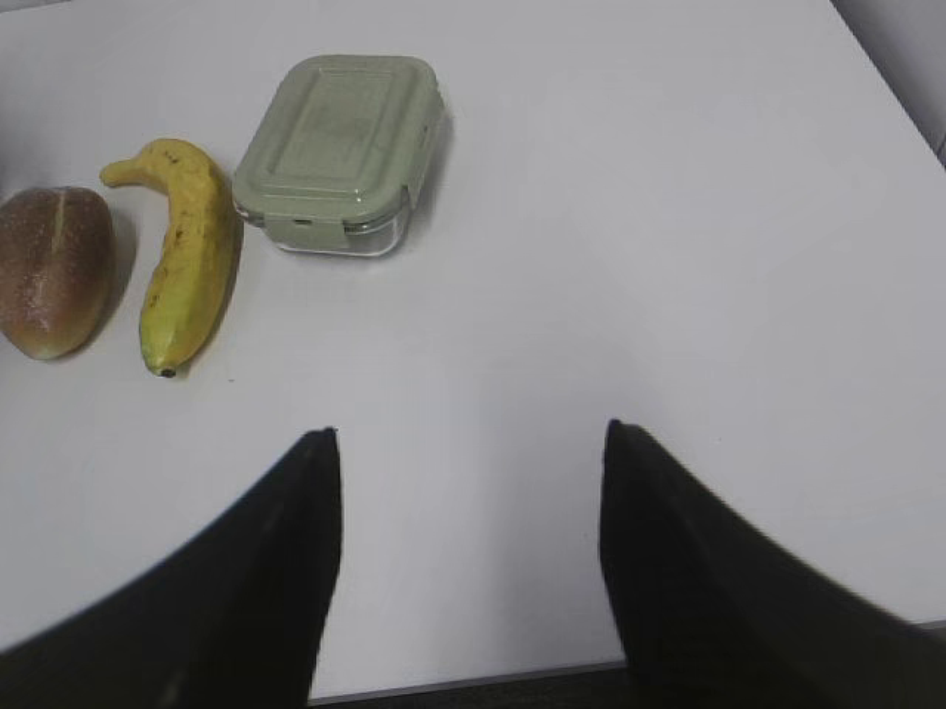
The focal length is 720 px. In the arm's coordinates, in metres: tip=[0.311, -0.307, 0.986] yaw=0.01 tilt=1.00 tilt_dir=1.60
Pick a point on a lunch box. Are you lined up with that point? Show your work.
Lunch box: pixel (343, 148)
Going straight down, the gripper lands at: (474, 675)
Error right in the picture ≈ -0.071 m
Error up in the picture ≈ 0.271 m
Picture right, in the arm's axes = (cos(yaw), sin(yaw)) = (cos(0.01), sin(0.01)) = (1.000, 0.010)
Picture up, in the arm's axes = (-sin(yaw), cos(yaw)) = (-0.010, 1.000)
Move = error right × picture right + error up × picture up = -0.071 × (1.000, 0.010) + 0.271 × (-0.010, 1.000) = (-0.074, 0.270) m
Target = tip + move = (0.311, -0.307) + (-0.074, 0.270) = (0.237, -0.037) m
Distance to move = √((-0.074)² + 0.270²) = 0.280 m
Lined up (within 0.02 m)? 0.280 ≥ 0.02, so no
